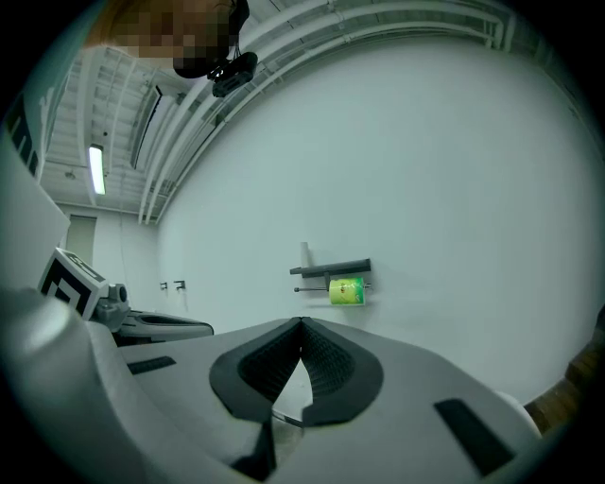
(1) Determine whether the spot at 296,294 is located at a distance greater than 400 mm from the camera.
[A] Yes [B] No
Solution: [A] Yes
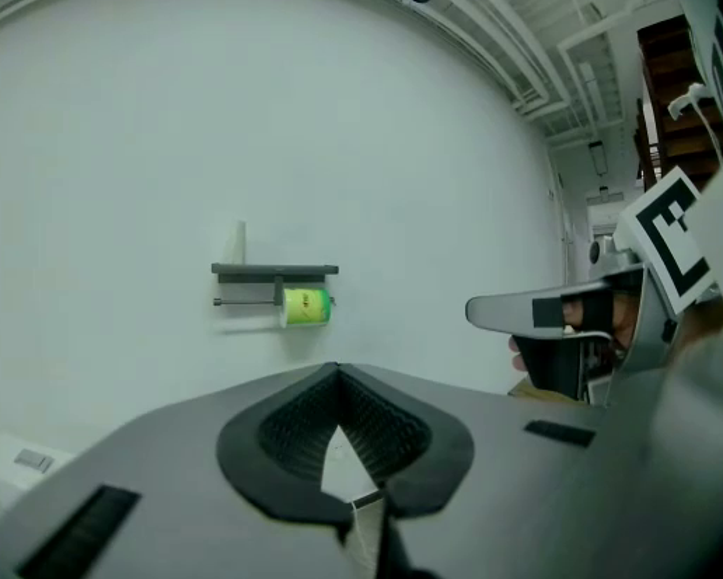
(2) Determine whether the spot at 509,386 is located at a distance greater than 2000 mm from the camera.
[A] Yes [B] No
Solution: [B] No
